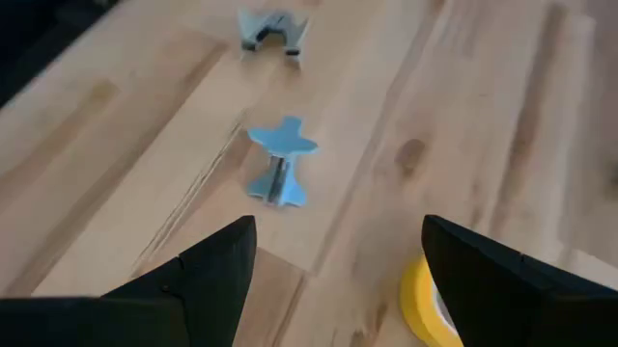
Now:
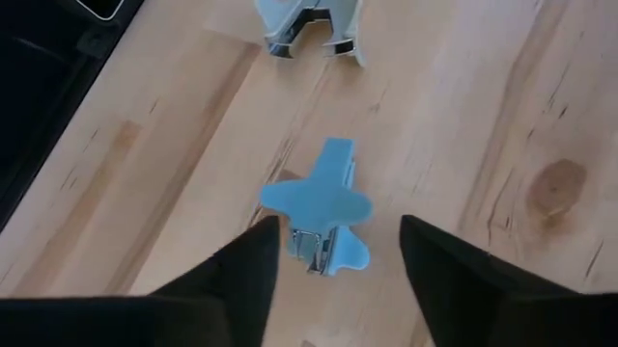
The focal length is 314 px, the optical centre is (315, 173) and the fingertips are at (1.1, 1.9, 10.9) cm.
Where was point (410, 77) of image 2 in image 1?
[331, 81]
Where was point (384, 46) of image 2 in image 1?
[316, 60]
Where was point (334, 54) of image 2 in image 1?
[285, 56]
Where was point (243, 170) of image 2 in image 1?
[210, 126]
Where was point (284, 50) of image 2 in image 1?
[253, 47]
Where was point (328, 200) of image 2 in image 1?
[291, 140]
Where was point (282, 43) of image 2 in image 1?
[254, 41]
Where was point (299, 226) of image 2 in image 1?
[274, 152]
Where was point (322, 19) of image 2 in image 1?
[278, 34]
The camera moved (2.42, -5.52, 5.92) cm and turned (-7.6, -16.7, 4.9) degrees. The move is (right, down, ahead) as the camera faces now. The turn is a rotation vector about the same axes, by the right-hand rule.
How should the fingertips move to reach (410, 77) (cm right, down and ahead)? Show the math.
In image 1: (331, 81)
Lens distortion: small
With the camera's turn undone = (331, 81) rotated by (7.6, 16.7, -4.9) degrees = (419, 21)
Shift in y = 21 − 77 = -56 px
Pixels from centre = 21 − 173 = -152 px
Depth = (focal length × move down − pixels from centre × move ahead) / shift = (314 × (-5.52) − (-152) × 5.92) / (-56) = (-1733.28 − (-899.84)) / (-56) = -833.44 / (-56) = 14.9 cm
Right of the camera = (x − centre x) × depth / focal length = (410 − 315) × 14.9 / 314 = 4.5 cm
Down from the camera = (y − centre y) × depth / focal length = (77 − 173) × 14.9 / 314 = -4.6 cm
From the fingertips = (right, down, depth) − fingertips = (4.5, -4.6, 14.9) − (1.1, 1.9, 10.9) = (3.4, -6.5, 4.0) cm
Between the fingers? no
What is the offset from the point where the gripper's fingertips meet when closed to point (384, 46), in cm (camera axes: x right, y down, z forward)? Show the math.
In image 1: (316, 60)
Lens distortion: small
With the camera's turn undone = (316, 60) rotated by (7.6, 16.7, -4.9) degrees = (400, 0)
Shift in y = 0 − 46 = -46 px
Pixels from centre = 0 − 173 = -173 px
Depth = (focal length × move down − pixels from centre × move ahead) / shift = (314 × (-5.52) − (-173) × 5.92) / (-46) = (-1733.28 − (-1024.16)) / (-46) = -709.12 / (-46) = 15.4 cm
Right of the camera = (x − centre x) × depth / focal length = (384 − 315) × 15.4 / 314 = 3.4 cm
Down from the camera = (y − centre y) × depth / focal length = (46 − 173) × 15.4 / 314 = -6.2 cm
From the fingertips = (right, down, depth) − fingertips = (3.4, -6.2, 15.4) − (1.1, 1.9, 10.9) = (2.3, -8.1, 4.5) cm
Between the fingers? no
